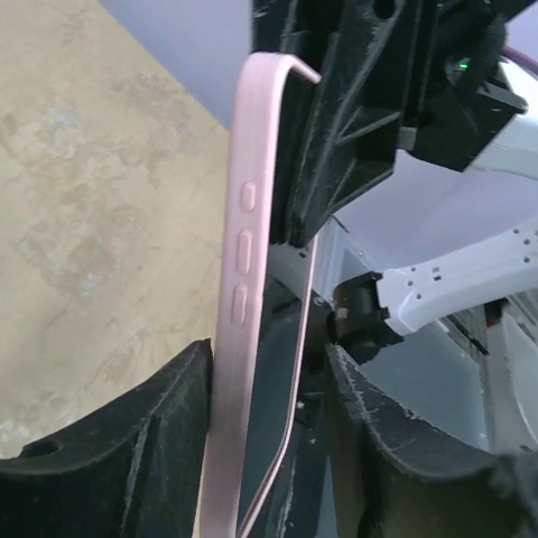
Question: Forward distance along the tool axis, fingertips to the pink phone case at (267,67)? Reply in plain English.
Answer: Still 42 mm.

